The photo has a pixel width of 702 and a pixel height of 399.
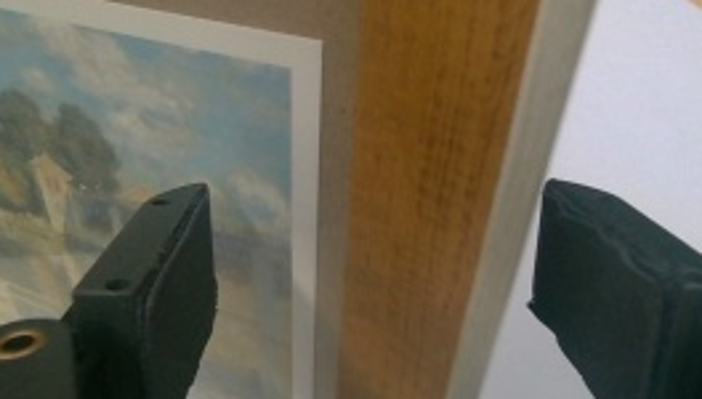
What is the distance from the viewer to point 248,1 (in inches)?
3.12

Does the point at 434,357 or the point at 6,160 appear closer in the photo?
the point at 434,357

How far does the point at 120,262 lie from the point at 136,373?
0.015 m

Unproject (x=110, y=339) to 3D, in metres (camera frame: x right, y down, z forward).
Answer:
(-0.028, 0.016, 0.066)

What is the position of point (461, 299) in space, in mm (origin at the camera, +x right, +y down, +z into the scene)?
(15, 13, 79)

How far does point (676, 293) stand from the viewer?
6.8cm

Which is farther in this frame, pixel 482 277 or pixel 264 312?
pixel 264 312

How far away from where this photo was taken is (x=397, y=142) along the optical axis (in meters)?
0.072

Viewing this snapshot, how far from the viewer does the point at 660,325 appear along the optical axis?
0.069m

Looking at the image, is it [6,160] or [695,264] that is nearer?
[695,264]

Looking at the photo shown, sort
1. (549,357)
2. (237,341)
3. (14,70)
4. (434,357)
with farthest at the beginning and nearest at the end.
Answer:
(549,357)
(237,341)
(14,70)
(434,357)

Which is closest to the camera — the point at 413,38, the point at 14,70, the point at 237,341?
the point at 413,38

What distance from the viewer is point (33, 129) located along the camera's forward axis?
0.122 meters

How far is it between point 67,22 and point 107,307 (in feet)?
0.176

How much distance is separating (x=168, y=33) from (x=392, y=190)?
1.70 inches

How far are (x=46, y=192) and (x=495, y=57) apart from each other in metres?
0.121

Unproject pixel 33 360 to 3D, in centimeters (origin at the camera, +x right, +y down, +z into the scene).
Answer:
(-3.4, 1.7, 6.0)

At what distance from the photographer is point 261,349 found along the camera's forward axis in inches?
4.99

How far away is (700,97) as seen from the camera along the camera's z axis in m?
0.282

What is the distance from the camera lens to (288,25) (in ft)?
0.258

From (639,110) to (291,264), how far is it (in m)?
0.238

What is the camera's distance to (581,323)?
0.083 m
